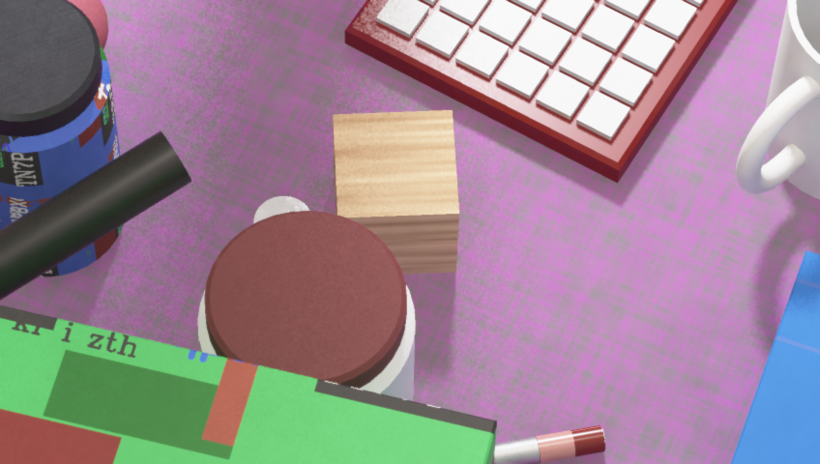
<question>Distance of the spot at pixel (x=642, y=463) from the lens? Tell me briefly.</question>
<answer>Around 125 centimetres.</answer>
<question>What's the depth of the battery at (x=551, y=447) in this frame? Tell me briefly.</question>
<answer>I'd estimate 125 centimetres.</answer>
<question>What is the distance between the battery at (x=551, y=447) and the block at (x=400, y=184), measured point to point? Tell me briefly.</question>
<answer>Straight line: 12 centimetres.</answer>
<question>Find the real distance, not the image one, between the spot at pixel (x=667, y=345) and the spot at pixel (x=380, y=288). Tell me briefly.</question>
<answer>Straight line: 17 centimetres.</answer>
<question>Tell me the distance between the camera and the block at (x=400, y=184). Tell me briefly.</question>
<answer>126 centimetres from the camera.</answer>
